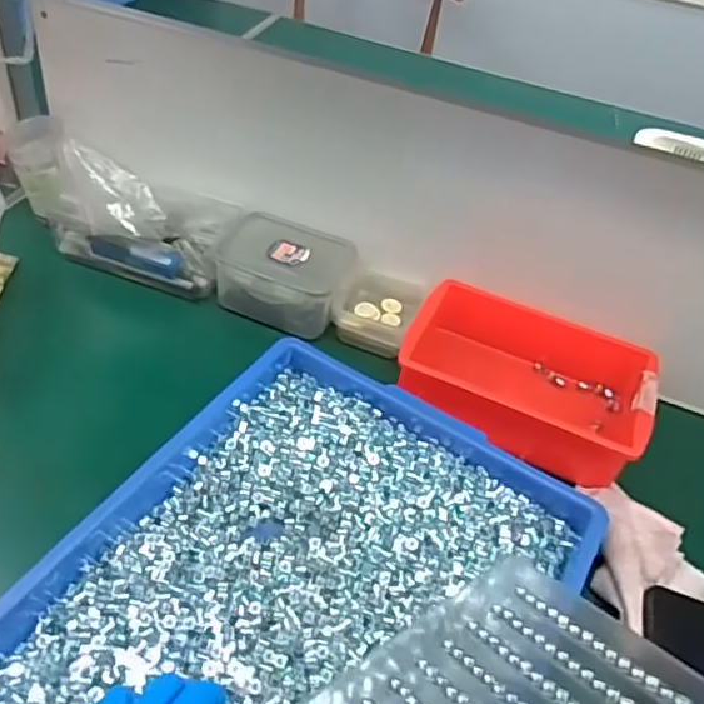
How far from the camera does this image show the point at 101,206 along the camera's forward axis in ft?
2.147

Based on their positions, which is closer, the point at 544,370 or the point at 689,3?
the point at 544,370

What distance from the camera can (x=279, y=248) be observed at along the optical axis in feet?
2.203

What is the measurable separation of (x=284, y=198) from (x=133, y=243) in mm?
323

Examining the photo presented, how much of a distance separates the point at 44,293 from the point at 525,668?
63.5 cm

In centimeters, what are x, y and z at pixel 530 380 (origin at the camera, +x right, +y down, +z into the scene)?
(16.5, 2.7, 68.3)

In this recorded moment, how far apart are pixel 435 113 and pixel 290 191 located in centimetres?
21.5

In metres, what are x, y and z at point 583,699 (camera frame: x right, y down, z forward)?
(0.113, 0.172, 0.366)

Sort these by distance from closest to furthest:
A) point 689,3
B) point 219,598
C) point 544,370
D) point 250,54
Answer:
point 219,598 → point 544,370 → point 250,54 → point 689,3

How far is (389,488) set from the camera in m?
0.545

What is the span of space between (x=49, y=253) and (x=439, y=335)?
445 mm

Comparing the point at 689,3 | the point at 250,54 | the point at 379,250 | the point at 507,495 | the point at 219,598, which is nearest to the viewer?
the point at 219,598

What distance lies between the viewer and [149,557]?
47.6 centimetres

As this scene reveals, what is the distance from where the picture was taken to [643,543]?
539 mm

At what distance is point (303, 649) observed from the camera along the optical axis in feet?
1.473

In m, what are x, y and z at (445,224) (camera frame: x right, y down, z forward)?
(0.126, -0.176, 0.988)

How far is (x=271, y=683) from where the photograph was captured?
433 millimetres

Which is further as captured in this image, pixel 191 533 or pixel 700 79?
pixel 700 79

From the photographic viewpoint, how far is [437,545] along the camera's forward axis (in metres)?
0.510

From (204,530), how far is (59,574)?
103 millimetres

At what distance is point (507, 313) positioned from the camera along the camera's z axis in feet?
2.274

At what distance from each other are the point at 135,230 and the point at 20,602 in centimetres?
34.7

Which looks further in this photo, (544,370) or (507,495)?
(544,370)
